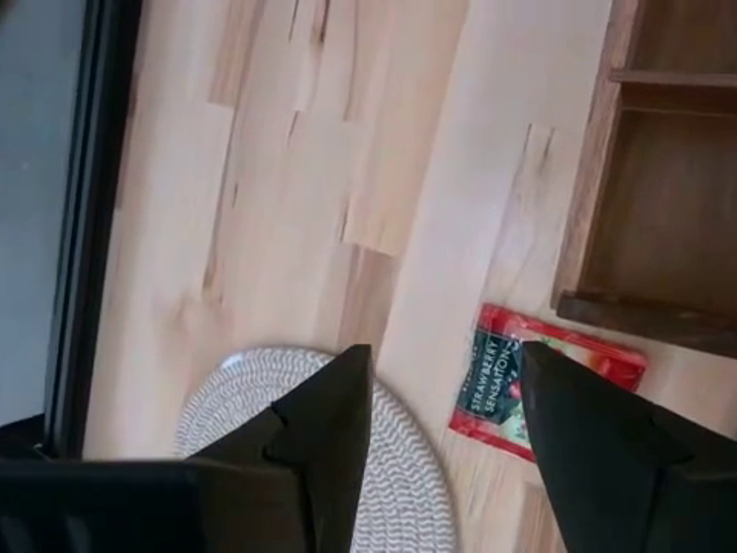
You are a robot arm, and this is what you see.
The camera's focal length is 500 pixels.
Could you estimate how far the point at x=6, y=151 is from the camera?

199.0 cm

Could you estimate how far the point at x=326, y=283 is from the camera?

28.1 cm

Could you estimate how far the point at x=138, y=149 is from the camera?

34.7 cm

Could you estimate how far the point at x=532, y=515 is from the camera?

23.1 cm

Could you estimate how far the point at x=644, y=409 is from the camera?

7.0 cm

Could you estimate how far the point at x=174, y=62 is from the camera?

32.6 cm

